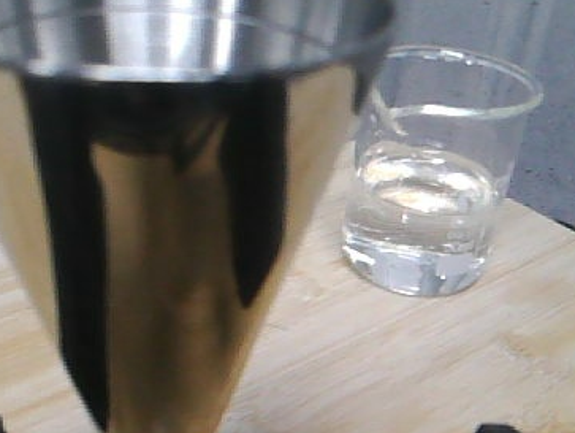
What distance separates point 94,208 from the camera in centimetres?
6.4

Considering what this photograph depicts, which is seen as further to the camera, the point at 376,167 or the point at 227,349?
the point at 376,167

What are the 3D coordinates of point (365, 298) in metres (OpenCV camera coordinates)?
(0.023, 0.024, 0.232)

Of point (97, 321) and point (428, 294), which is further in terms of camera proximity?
point (428, 294)

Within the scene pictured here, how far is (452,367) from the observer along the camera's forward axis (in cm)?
20.8

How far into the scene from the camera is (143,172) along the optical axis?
61mm

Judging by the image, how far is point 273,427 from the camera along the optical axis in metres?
0.184

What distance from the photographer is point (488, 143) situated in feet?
0.690

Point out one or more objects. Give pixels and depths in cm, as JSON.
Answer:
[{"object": "jigger", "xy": [154, 283], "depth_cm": 7.1}]

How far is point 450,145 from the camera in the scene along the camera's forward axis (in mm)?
210

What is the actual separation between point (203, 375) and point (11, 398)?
0.382 ft

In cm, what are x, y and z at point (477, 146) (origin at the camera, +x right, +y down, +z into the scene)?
(5.0, -1.8, 21.0)

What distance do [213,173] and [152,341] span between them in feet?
0.075

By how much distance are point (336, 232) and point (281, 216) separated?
19.0 cm

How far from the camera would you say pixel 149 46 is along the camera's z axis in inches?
3.51

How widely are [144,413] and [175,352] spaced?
0.039 ft

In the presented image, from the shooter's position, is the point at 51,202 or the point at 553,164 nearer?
the point at 51,202

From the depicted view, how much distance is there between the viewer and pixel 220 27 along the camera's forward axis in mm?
91
